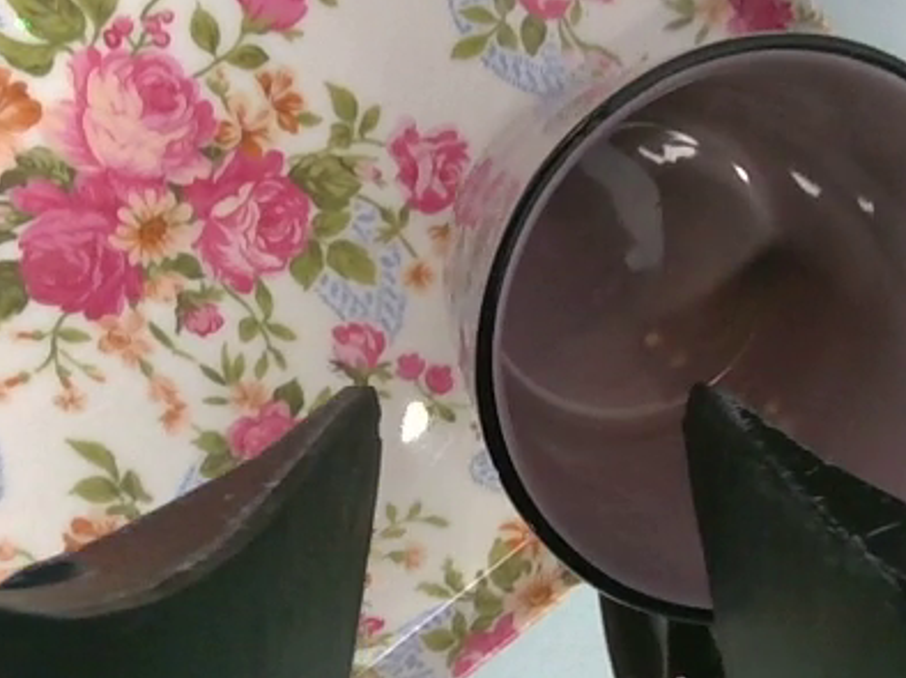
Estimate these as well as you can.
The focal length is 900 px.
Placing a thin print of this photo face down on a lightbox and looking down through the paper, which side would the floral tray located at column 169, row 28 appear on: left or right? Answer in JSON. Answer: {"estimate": "right"}
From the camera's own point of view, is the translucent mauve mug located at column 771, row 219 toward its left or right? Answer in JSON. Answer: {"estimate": "right"}
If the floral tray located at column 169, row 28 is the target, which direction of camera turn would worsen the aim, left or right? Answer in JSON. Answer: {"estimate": "right"}
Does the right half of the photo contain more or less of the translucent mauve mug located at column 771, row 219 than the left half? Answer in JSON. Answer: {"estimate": "more"}
